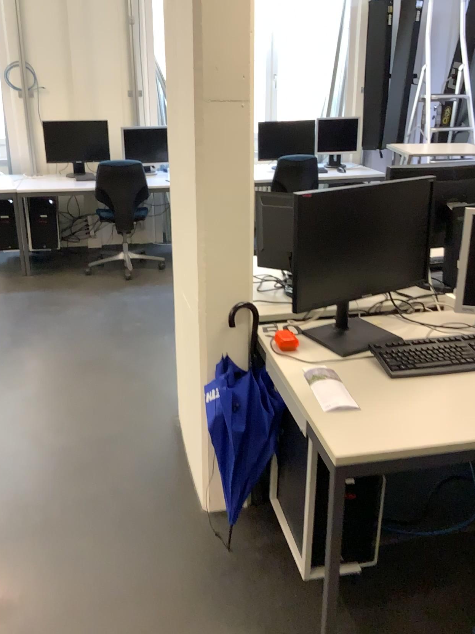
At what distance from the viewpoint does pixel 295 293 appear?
6.23ft

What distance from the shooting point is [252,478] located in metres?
2.13

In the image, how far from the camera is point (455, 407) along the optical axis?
5.33 ft

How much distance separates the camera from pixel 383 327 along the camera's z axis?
2.08 meters

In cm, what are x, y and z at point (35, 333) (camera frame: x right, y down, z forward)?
(-131, 10, 392)

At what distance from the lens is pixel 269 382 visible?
2.05m

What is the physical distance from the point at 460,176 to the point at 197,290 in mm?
1251

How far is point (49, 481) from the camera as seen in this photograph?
8.19ft

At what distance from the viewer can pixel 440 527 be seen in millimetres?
2261

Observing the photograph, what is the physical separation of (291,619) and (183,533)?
512mm

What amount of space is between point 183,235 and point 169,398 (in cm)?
133

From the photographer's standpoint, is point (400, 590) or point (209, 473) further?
point (209, 473)

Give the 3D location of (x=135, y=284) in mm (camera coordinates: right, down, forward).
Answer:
(-805, -255, 4779)

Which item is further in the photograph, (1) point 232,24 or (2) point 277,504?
(2) point 277,504

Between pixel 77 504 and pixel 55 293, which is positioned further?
pixel 55 293

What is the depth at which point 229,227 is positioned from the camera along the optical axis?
6.47 feet

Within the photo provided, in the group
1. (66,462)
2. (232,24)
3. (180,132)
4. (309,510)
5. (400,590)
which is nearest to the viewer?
(309,510)

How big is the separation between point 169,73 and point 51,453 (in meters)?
1.70

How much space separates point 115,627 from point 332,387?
970 millimetres

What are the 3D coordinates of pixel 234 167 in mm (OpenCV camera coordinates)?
(-8, -470, 1903)

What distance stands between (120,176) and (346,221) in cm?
339

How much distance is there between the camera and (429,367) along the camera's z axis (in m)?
1.82

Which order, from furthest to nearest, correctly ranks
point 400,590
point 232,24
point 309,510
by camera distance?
point 400,590 > point 232,24 > point 309,510
